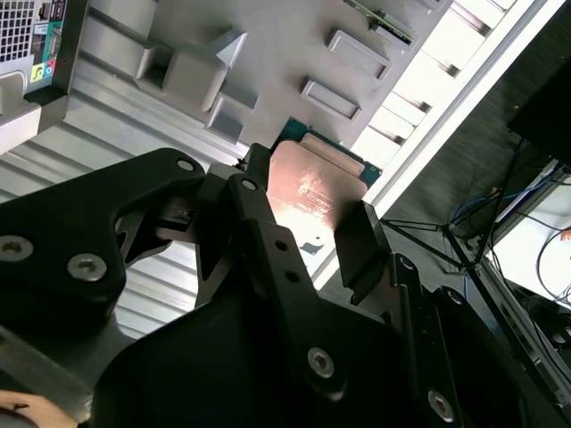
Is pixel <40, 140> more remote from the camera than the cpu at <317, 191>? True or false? True.
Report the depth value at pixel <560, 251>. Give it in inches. 51.8 inches.
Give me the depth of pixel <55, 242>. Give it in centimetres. 6.4 centimetres.
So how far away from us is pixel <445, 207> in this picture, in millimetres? 1388 millimetres.
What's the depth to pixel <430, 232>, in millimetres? 1355 millimetres.
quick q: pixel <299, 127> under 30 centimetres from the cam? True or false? True.
